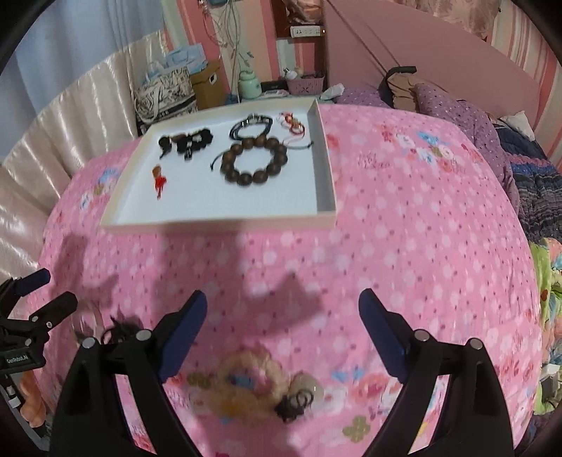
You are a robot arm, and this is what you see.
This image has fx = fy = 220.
Taking depth into account, point (x=237, y=107) and point (x=258, y=52) are 84.5 cm apart.
In the real scene, point (x=240, y=358) and point (x=194, y=399) are separated by 7.2 cm, point to point.
The picture puts point (x=194, y=399) at a depth of 15.7 cm.
Taking point (x=237, y=107) as the reference, point (x=258, y=52) is farther away by 48.7 cm.
